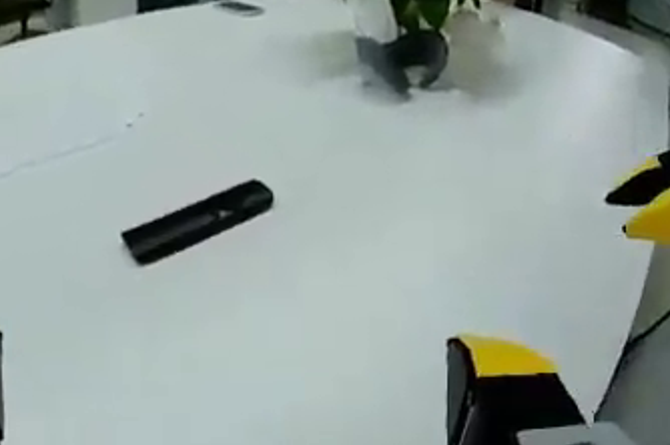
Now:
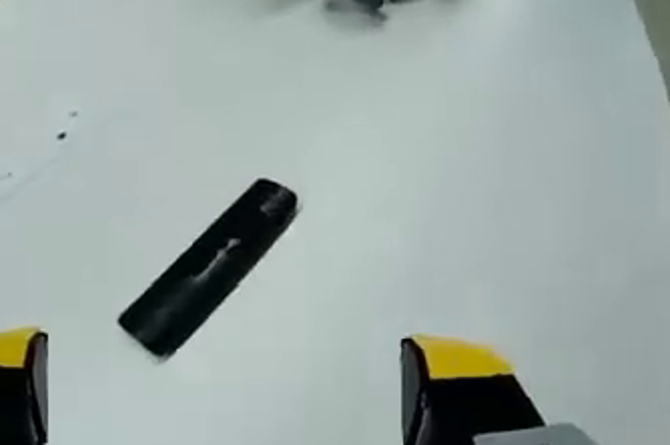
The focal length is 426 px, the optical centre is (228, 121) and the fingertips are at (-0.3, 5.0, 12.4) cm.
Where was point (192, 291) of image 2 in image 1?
[181, 232]
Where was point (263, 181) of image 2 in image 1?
[255, 181]
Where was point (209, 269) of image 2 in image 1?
[198, 223]
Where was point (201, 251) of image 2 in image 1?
[195, 210]
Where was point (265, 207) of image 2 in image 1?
[250, 198]
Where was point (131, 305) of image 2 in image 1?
[134, 228]
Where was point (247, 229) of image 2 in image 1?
[233, 208]
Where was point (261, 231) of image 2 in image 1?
[241, 212]
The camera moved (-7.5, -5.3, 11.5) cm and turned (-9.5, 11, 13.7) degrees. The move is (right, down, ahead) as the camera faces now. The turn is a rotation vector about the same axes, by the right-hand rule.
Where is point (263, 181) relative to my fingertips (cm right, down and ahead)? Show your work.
Same point in image 1: (255, 181)
Lens distortion: small
Corrected for the turn = (255, 181) rotated by (9.5, -11, -13.7) degrees = (179, 112)
Shift in x = 179 - 263 = -84 px
Pixels from centre = 179 - 228 = -49 px
Depth = (focal length × move right - pixels from centre × move ahead) / shift = (426 × (-7.5) - (-49) × 11.5) / (-84) = (-3195 - (-563.5)) / (-84) = -2631.5 / (-84) = 31.3 cm
Right of the camera = (x - centre x) × depth / focal length = (263 - 228) × 31.3 / 426 = 2.6 cm
Down from the camera = (y - centre y) × depth / focal length = (181 - 121) × 31.3 / 426 = 4.4 cm
Offset = (right, down, depth) - fingertips = (2.6, 4.4, 31.3) - (-0.3, 5.0, 12.4) = (2.9, -0.6, 18.9) cm
Between the fingers? no
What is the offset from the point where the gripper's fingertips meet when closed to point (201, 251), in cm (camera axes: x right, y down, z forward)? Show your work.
Same point in image 1: (195, 210)
Lens distortion: small
Corrected for the turn = (195, 210) rotated by (9.5, -11, -13.7) degrees = (127, 155)
Shift in y = 155 - 251 = -96 px
Pixels from centre = 155 - 121 = 34 px
Depth = (focal length × move down - pixels from centre × move ahead) / shift = (426 × (-5.3) - 34 × 11.5) / (-96) = (-2257.8 - 391) / (-96) = -2648.8 / (-96) = 27.6 cm
Right of the camera ≈ -1.8 cm
Down from the camera ≈ 8.7 cm
Offset = (right, down, depth) - fingertips = (-1.8, 8.7, 27.6) - (-0.3, 5.0, 12.4) = (-1.5, 3.7, 15.2) cm
Between the fingers? no
